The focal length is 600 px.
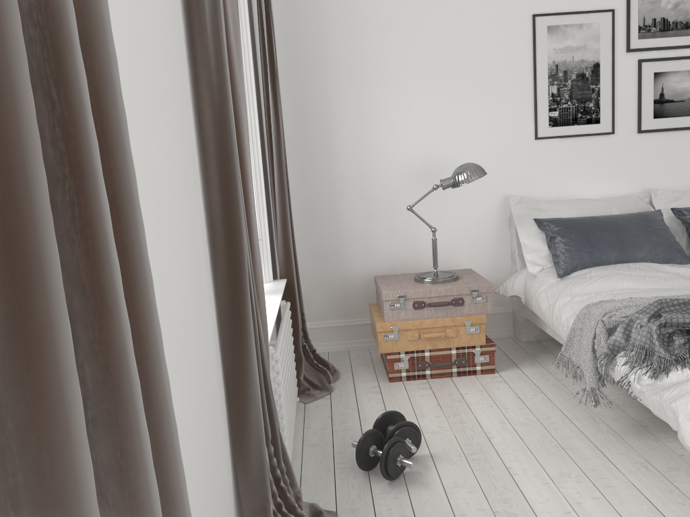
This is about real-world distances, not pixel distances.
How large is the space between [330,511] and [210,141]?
4.79ft

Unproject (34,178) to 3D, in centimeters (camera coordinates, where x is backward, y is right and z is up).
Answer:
(-33, -17, 4)

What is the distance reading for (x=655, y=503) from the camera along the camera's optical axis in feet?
7.14

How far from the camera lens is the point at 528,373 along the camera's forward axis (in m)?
3.52

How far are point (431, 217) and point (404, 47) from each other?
114cm

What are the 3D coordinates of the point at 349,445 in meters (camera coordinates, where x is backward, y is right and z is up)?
(-2.80, 0.02, -0.87)

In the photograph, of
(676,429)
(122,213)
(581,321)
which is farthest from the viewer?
(581,321)

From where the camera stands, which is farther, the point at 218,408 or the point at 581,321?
the point at 581,321

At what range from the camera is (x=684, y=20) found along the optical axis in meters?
3.97

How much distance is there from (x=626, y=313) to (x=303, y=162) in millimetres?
2239

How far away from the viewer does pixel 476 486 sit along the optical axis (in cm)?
238

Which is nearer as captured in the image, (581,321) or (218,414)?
(218,414)

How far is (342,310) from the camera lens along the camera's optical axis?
419 cm

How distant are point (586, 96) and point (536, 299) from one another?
1518 millimetres

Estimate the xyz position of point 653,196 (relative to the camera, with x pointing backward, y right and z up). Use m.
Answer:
(-4.03, 2.08, 0.42)

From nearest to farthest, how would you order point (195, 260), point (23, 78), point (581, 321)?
point (23, 78)
point (195, 260)
point (581, 321)

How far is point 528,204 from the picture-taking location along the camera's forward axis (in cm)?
395

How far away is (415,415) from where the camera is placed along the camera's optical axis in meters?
3.06

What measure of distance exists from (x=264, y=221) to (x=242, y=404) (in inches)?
67.4

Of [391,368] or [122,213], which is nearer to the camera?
[122,213]

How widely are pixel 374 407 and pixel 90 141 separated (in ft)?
9.66

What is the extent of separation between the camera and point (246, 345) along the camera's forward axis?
1.71 m

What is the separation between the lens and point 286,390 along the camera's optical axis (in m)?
2.58
